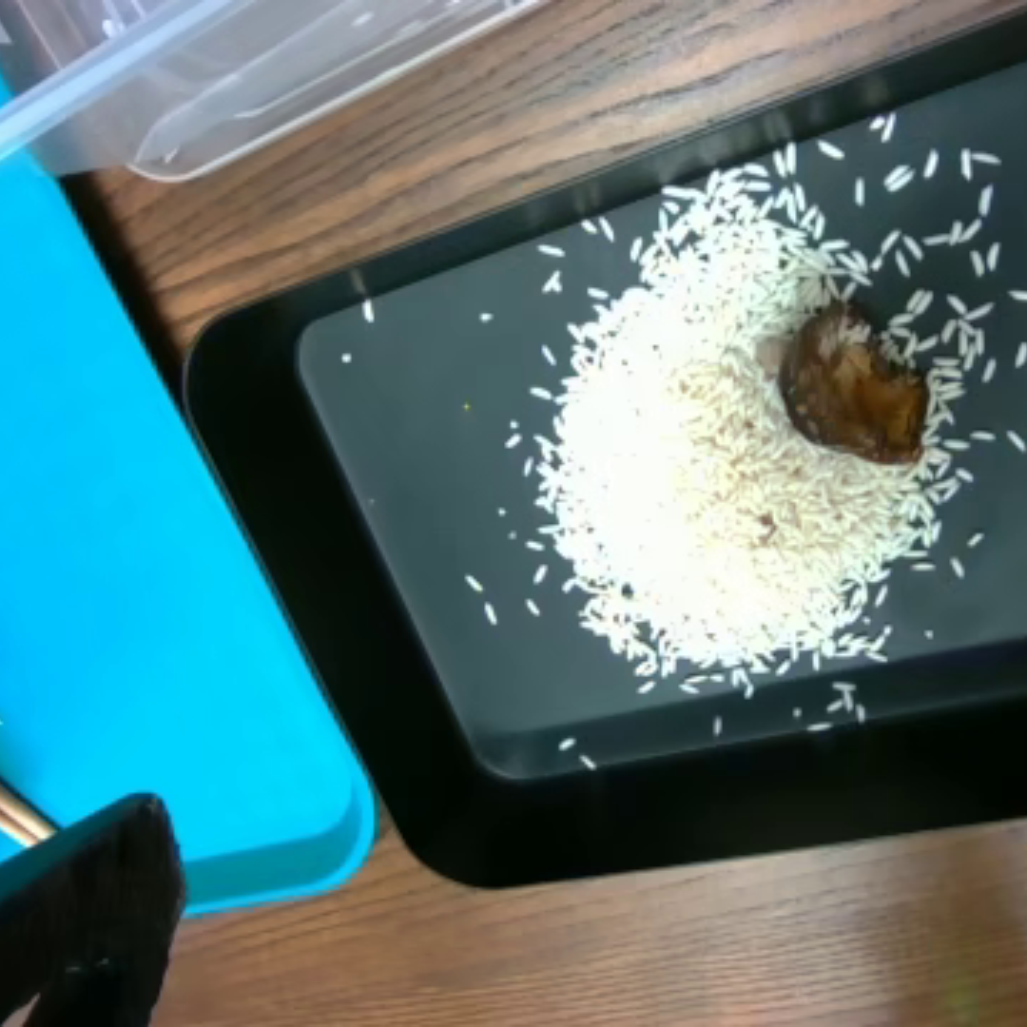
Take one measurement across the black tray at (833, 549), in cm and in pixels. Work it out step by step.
Physical span ≈ 19.3 cm
Endpoints: (772, 109), (873, 835)
Span in the image = √((873 - 772)² + (835 - 109)²) = 733 px
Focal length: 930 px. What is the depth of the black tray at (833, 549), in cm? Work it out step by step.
Depth = focal length × physical span / span in the image = 930 × 19.3 / 733 = 24.5 cm
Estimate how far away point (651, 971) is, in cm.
34.4
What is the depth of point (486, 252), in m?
0.250
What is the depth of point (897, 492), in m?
0.251
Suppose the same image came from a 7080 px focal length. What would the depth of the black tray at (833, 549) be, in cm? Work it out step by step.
Depth = focal length × physical span / span in the image = 7080 × 19.3 / 733 = 186.4 cm
